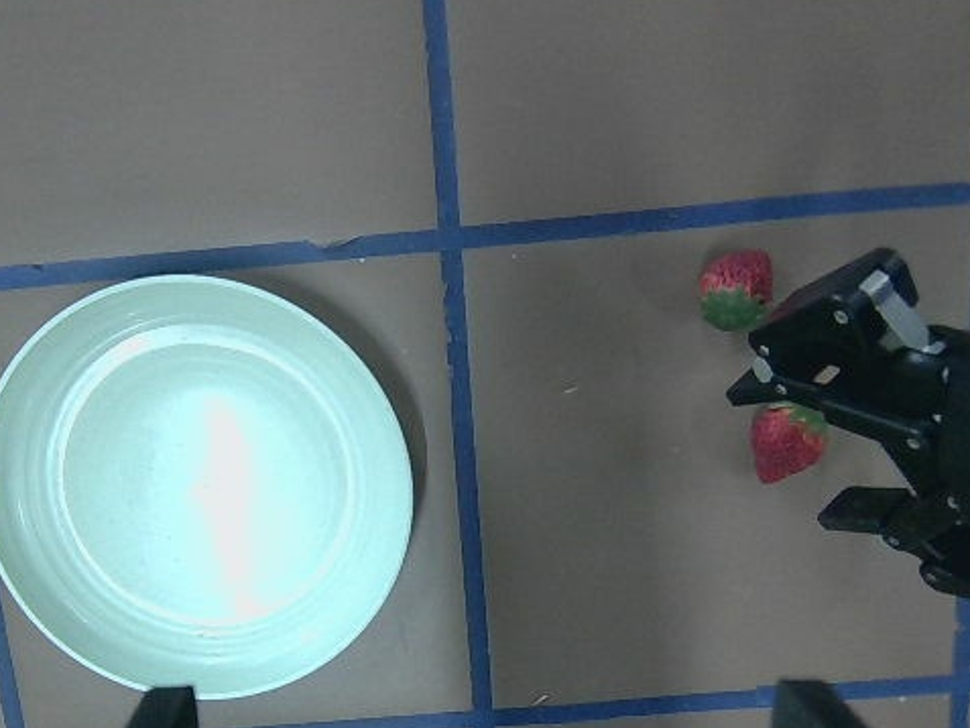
Operator: If the left arm grips the plate at (198, 470) across its width and the right arm grips the strawberry at (735, 283) the same way, which arm's gripper is open wider, left arm or right arm?
Robot: Left arm
Operator: Which way must the camera pan, left or right, for the plate at (198, 470) to leave the frame without ever passing the middle?
Robot: Right
Operator: Does the plate at (198, 470) come after or before the image centre in a right-to-left scan?
Robot: After
